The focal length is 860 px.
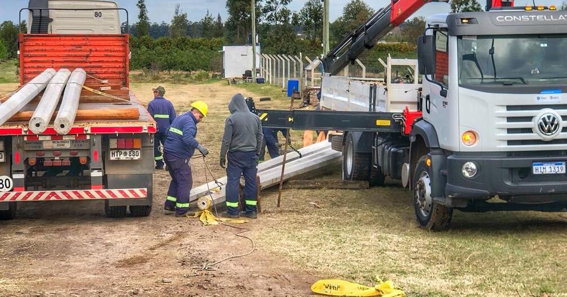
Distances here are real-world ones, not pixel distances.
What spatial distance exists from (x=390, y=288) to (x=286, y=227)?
12.0ft

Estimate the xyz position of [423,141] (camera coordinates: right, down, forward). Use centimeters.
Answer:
(186, -9, 1132)

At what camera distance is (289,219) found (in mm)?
11935

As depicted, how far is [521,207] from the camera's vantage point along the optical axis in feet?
35.7

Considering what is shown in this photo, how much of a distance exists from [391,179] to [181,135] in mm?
5099

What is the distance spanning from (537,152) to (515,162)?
0.33 metres

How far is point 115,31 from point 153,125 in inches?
293

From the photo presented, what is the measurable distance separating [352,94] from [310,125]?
288cm

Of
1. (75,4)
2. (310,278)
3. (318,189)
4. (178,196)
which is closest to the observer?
(310,278)

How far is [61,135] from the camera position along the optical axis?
11.1 metres

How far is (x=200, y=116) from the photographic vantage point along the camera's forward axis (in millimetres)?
12409

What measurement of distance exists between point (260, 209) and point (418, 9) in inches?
186

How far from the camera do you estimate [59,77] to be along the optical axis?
46.8 ft

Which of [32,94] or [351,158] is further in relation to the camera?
[351,158]

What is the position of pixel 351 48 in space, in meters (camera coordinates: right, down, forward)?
(1.40, -2.04, 17.45)

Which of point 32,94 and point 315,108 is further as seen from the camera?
point 315,108

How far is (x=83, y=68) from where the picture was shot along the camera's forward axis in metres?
16.2

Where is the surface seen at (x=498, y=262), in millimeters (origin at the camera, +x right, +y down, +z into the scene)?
(2282, 1211, 9105)

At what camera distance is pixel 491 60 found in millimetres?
10020

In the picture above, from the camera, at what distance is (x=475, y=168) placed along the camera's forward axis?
9952mm

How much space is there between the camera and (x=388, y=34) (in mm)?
16882

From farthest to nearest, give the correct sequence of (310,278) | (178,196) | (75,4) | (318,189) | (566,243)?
(75,4) → (318,189) → (178,196) → (566,243) → (310,278)

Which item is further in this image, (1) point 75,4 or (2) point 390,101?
(1) point 75,4
